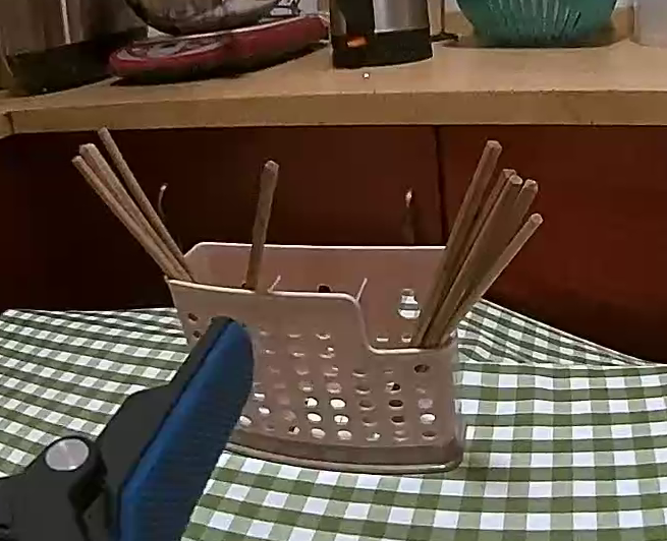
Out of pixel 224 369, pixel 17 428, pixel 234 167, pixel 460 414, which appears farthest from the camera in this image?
pixel 234 167

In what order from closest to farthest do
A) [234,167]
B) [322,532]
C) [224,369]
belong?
[224,369] < [322,532] < [234,167]

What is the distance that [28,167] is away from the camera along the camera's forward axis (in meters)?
0.963

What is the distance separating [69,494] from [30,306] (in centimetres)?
106.0

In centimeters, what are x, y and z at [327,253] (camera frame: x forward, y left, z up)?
(41.8, 0.4, 1.1)

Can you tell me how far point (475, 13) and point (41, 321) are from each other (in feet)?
2.476

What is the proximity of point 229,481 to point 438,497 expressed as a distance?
146 millimetres

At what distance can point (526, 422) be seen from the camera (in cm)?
44.0

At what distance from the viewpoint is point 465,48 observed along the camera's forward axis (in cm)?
92.6

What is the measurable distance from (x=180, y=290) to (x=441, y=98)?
0.376 metres

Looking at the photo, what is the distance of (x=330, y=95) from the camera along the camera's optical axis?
2.248 feet

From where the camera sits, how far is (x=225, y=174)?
31.74 inches

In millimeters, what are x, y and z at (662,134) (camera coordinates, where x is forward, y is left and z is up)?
(579, -342, 136)

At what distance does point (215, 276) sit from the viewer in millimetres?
442

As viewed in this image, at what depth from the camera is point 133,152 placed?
852mm

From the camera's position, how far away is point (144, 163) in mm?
853

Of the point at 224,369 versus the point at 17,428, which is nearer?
the point at 224,369

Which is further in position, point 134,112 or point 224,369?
point 134,112

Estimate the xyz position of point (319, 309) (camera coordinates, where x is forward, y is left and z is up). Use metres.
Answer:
(0.365, 0.009, -0.023)

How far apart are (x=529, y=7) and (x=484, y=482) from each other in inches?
27.51

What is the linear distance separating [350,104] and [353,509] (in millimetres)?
446

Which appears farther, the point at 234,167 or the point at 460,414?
the point at 234,167

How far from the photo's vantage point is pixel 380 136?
0.701 m
